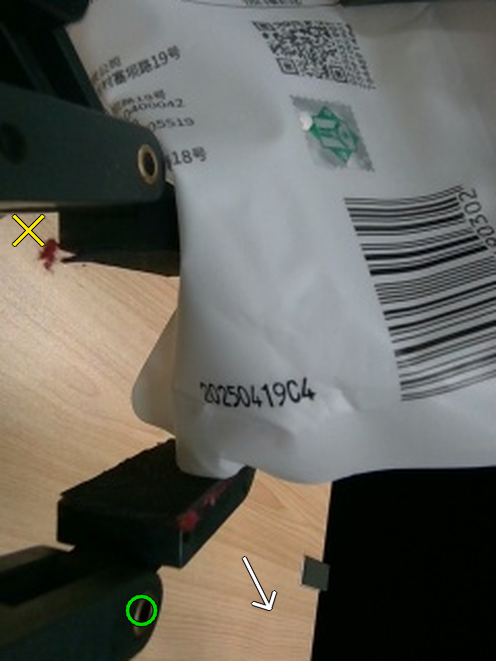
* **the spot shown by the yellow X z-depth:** 19.9 cm
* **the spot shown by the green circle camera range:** 6.8 cm
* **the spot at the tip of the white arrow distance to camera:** 31.8 cm
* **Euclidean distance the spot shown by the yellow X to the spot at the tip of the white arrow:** 29.1 cm
